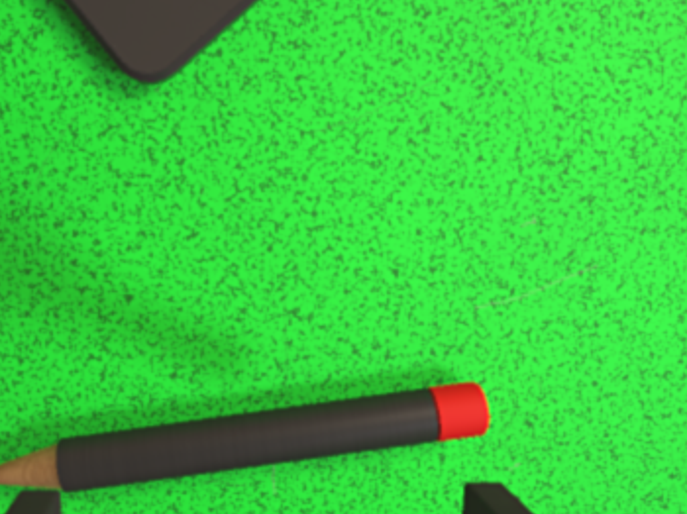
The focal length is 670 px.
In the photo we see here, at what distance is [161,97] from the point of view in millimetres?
178

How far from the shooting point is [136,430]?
0.581ft

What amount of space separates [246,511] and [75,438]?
5.6cm

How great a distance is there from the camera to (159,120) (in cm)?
17.8

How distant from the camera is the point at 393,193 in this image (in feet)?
0.629

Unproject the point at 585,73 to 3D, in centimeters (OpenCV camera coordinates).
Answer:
(6.3, -4.8, 19.7)

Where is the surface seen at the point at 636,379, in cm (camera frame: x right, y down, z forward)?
(8.6, 3.7, 21.1)

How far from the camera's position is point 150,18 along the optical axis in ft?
0.551

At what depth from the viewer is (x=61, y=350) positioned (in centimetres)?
18.0

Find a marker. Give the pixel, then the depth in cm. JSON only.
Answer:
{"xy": [250, 440], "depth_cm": 17.7}

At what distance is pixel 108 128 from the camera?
0.578ft

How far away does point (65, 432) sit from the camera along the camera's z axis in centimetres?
18.2
